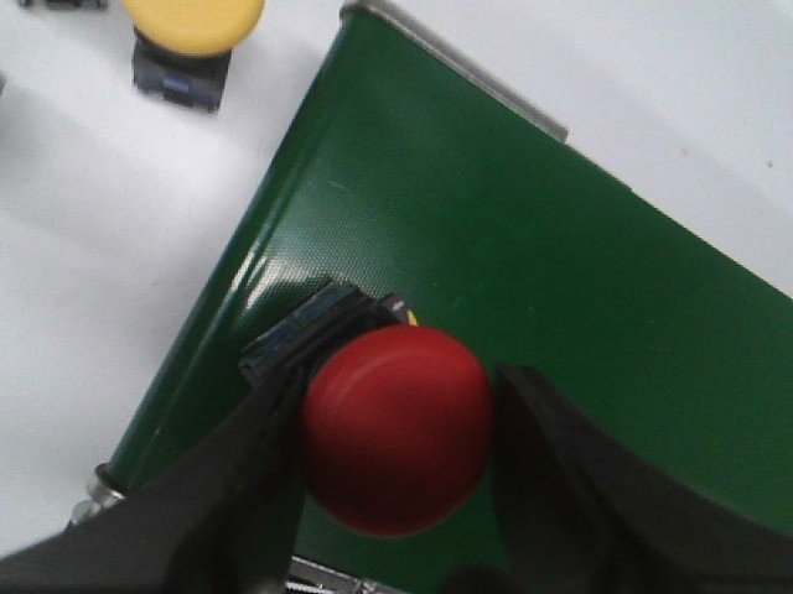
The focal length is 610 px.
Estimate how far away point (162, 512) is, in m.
0.07
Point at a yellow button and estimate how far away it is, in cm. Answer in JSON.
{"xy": [191, 27], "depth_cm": 16.3}
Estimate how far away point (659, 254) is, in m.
0.21
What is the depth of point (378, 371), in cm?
11.0
